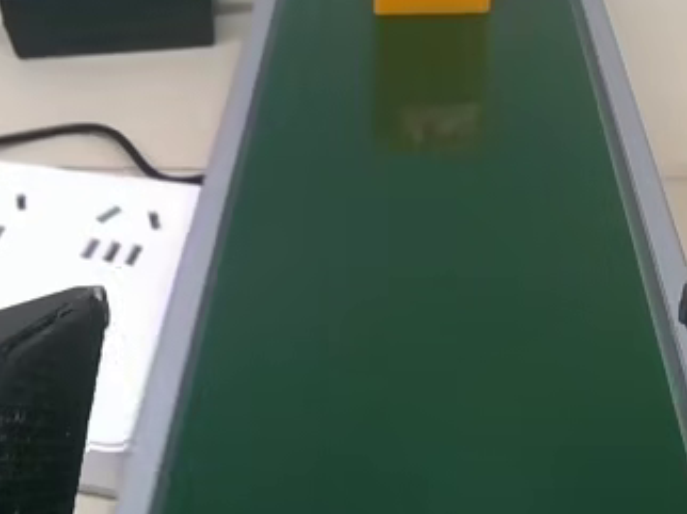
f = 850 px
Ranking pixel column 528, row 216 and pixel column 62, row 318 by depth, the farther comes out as pixel column 528, row 216.
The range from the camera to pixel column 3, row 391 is 7.3 centimetres.
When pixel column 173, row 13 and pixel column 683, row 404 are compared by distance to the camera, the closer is pixel column 683, row 404.
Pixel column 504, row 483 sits 12.7 centimetres from the camera.
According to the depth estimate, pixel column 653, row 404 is 13.7 centimetres from the camera.
